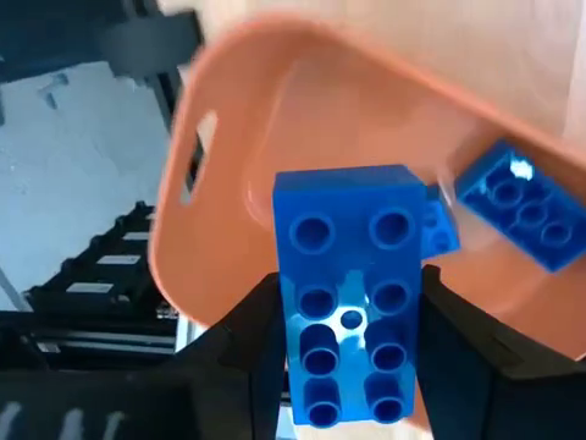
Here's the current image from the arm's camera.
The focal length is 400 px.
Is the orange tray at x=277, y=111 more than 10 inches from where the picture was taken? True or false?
False
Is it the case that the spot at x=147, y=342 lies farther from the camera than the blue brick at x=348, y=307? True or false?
True
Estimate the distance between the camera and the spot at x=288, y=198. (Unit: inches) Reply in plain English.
2.9 inches, roughly.
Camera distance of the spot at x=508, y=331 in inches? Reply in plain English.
2.7 inches or so.
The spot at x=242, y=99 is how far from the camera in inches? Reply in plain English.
It's roughly 6.5 inches from the lens.
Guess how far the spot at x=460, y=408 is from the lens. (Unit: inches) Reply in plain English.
Maybe 2.7 inches.
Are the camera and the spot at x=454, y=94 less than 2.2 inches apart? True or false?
False
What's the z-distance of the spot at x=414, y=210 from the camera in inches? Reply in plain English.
The spot at x=414, y=210 sits about 3.0 inches away.
